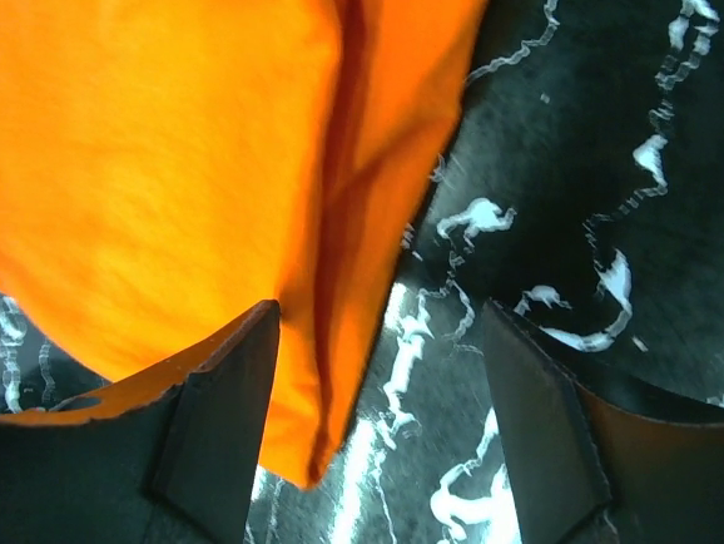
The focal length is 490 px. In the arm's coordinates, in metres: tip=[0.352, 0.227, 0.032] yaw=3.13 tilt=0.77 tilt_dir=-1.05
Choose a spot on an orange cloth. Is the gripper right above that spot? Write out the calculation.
Orange cloth: pixel (217, 120)
Going straight down, the gripper lands at: (405, 294)
Offset right in the image ≈ -0.048 m
Offset up in the image ≈ 0.057 m
Image right, in the arm's axes = (cos(yaw), sin(yaw)) = (cos(3.13), sin(3.13)) = (-1.000, 0.012)
Image up, in the arm's axes = (-sin(yaw), cos(yaw)) = (-0.012, -1.000)
Move = offset right · image right + offset up · image up = -0.048 · (-1.000, 0.012) + 0.057 · (-0.012, -1.000) = (0.047, -0.058) m
Goal = tip + move = (0.352, 0.227) + (0.047, -0.058) = (0.399, 0.169) m
Distance to move = √(0.047² + (-0.058)²) = 0.075 m
Lined up (within 0.02 m)? 0.075 ≥ 0.02, so no
